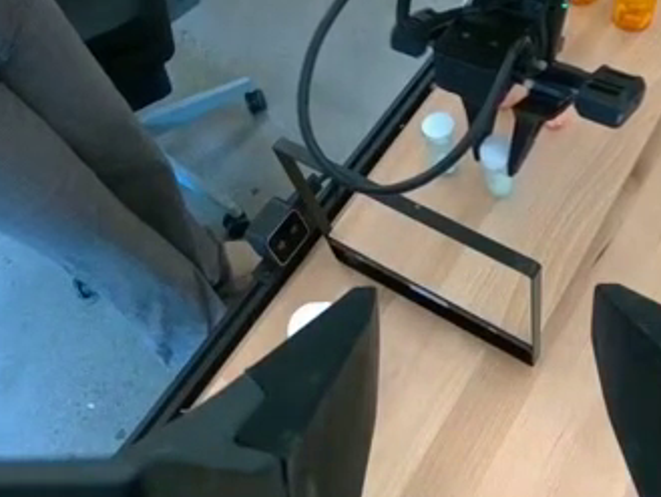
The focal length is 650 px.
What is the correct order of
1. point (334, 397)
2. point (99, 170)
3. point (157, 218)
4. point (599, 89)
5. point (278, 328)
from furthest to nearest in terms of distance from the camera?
1. point (157, 218)
2. point (99, 170)
3. point (278, 328)
4. point (599, 89)
5. point (334, 397)

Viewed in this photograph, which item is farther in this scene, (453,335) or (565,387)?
(453,335)

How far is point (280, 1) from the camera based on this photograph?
2001 mm

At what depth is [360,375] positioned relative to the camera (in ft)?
0.287

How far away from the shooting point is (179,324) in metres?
1.287

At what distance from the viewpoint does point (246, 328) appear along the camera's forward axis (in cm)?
60.2

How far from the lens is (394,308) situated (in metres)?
0.570

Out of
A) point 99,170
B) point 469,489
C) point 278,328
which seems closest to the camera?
point 469,489

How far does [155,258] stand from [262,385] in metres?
1.132

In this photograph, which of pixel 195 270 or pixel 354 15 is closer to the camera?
pixel 195 270

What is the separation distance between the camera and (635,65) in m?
0.566

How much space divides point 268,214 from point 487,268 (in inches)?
7.70

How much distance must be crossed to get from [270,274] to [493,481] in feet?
0.859

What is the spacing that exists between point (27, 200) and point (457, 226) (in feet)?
2.434

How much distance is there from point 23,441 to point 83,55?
927 mm

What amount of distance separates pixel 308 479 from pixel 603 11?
656 mm

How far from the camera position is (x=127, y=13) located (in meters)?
1.118

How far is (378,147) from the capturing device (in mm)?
652

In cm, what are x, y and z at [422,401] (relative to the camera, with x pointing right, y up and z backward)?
(7.7, -12.3, -52.8)

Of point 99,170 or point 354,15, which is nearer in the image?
point 99,170

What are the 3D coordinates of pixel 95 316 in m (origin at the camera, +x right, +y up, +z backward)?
(-0.540, -0.156, -1.631)

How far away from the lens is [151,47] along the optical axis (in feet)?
3.817

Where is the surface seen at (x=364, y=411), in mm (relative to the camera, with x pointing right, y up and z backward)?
(5, -22, -92)
